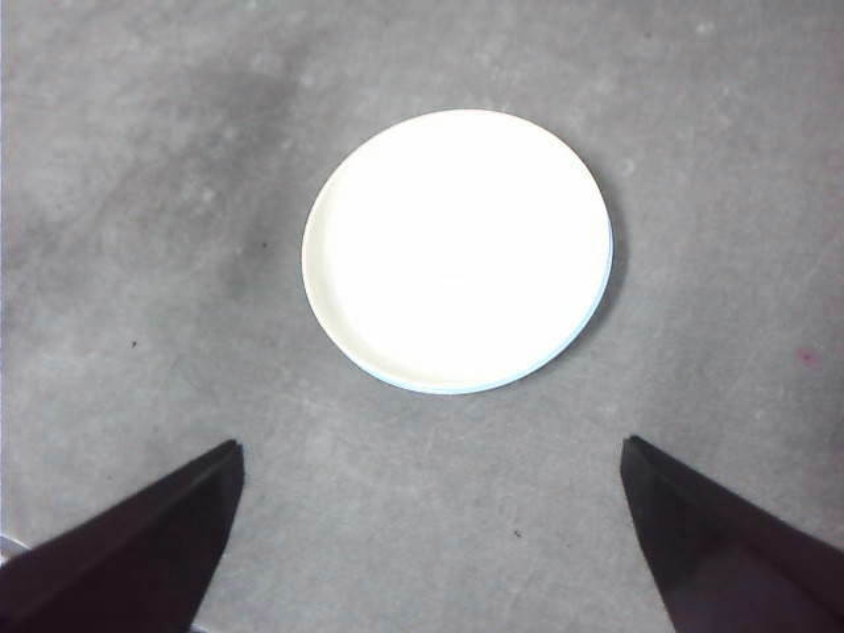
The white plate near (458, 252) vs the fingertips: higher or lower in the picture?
higher

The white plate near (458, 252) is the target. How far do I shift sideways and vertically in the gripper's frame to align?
right: 1.8 cm and down: 3.9 cm

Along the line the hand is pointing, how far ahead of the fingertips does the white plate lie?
30.3 cm

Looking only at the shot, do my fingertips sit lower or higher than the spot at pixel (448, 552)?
higher

